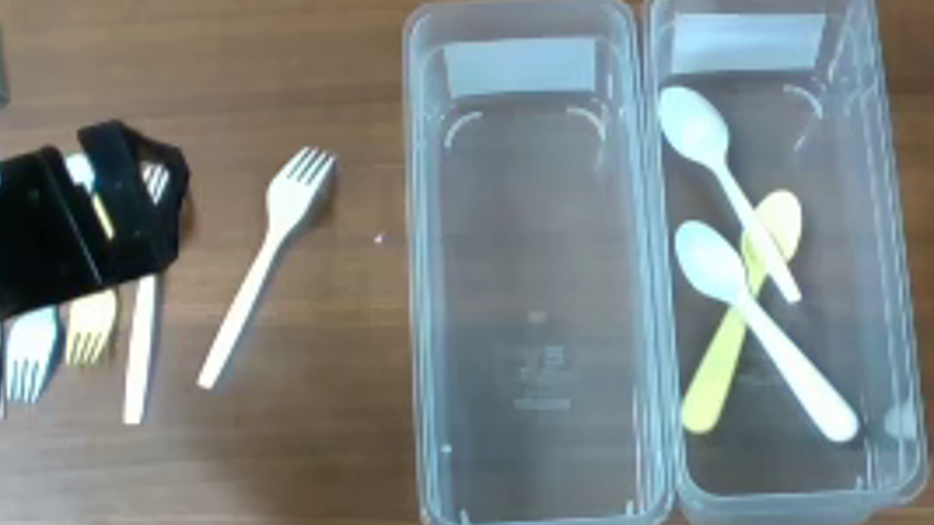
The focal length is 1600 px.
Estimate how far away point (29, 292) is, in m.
0.69
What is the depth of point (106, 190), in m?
0.69
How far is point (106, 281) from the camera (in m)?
0.69
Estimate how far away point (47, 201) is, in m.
0.68
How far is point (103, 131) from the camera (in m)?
0.69
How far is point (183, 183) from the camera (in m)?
0.76
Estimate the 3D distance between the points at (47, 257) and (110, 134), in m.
0.06
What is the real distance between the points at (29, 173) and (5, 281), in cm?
4.7
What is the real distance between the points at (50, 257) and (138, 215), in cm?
4.1
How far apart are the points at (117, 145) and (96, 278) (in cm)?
5.8
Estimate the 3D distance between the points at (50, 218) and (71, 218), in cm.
1.0
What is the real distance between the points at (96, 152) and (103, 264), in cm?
4.9
